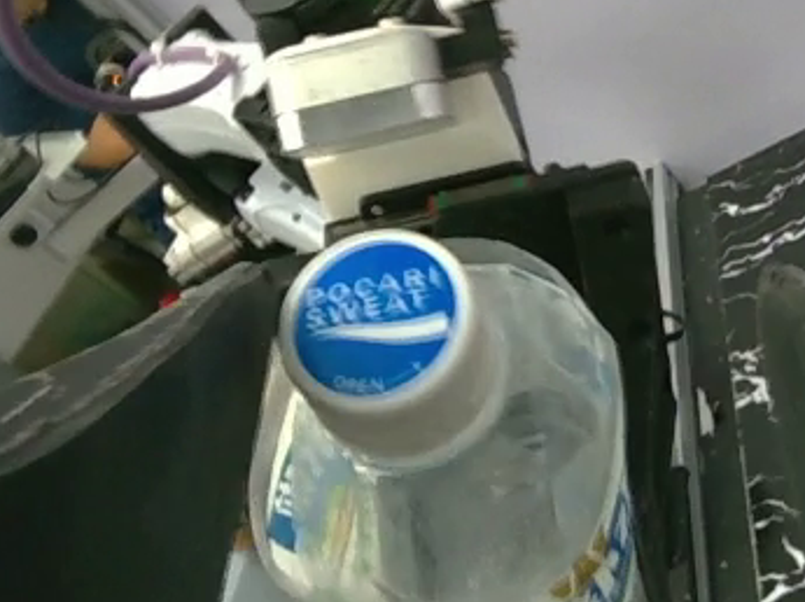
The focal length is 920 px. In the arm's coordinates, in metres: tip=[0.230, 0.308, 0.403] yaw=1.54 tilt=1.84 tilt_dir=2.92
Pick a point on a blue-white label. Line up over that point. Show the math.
Blue-white label: pixel (374, 311)
Where the gripper would land: (593, 367)
Offset right in the picture: about -0.013 m
Offset up in the picture: about -0.015 m (measured in the arm's xy plane; from this camera angle, the point appears above the landing spot)
Picture right, in the arm's axes = (cos(yaw), sin(yaw)) = (cos(1.54), sin(1.54)) = (0.031, 1.000)
Picture up, in the arm's axes = (-sin(yaw), cos(yaw)) = (-1.000, 0.031)
Move = offset right * picture right + offset up * picture up = -0.013 * (0.031, 1.000) + (-0.015) * (-1.000, 0.031) = (0.015, -0.013) m
Goal = tip + move = (0.230, 0.308) + (0.015, -0.013) = (0.245, 0.295) m
Length of the move = sqrt(0.015^2 + (-0.013)^2) = 0.01985 m
Lined up before moving (within 0.02 m)? 0.01985 < 0.02, so yes
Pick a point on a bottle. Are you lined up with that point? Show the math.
Bottle: pixel (442, 498)
Where the gripper would land: (593, 367)
Offset right in the picture: about -0.024 m
Offset up in the picture: about -0.021 m
Picture right, in the arm's axes = (cos(yaw), sin(yaw)) = (cos(1.54), sin(1.54)) = (0.031, 1.000)
Picture up, in the arm's axes = (-sin(yaw), cos(yaw)) = (-1.000, 0.031)
Move = offset right * picture right + offset up * picture up = -0.024 * (0.031, 1.000) + (-0.021) * (-1.000, 0.031) = (0.020, -0.025) m
Goal = tip + move = (0.230, 0.308) + (0.020, -0.025) = (0.250, 0.283) m
Length of the move = sqrt(0.020^2 + (-0.025)^2) = 0.032 m
Lined up (within 0.02 m)? 0.032 >= 0.02, so no
